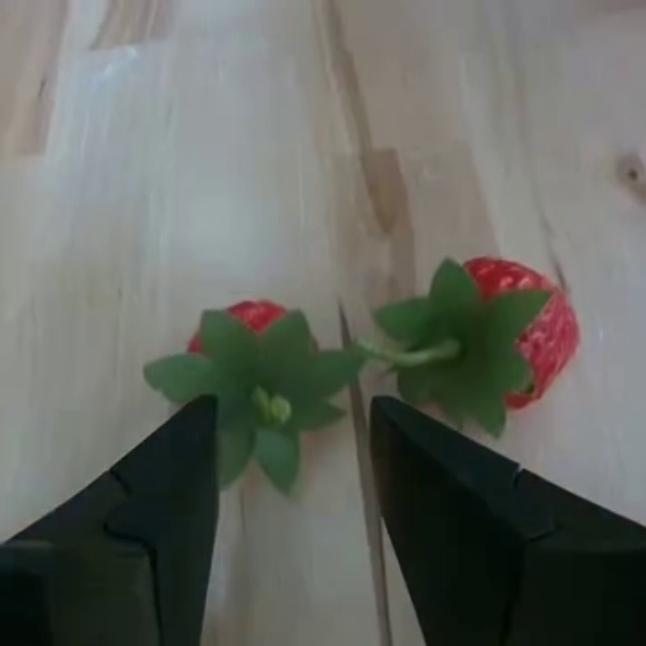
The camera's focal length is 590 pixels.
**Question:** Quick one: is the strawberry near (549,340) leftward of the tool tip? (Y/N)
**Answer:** N.

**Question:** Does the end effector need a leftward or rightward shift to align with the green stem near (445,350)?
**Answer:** right

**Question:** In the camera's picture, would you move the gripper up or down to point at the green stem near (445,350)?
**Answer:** up

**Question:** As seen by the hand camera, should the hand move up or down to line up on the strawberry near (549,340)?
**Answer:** up

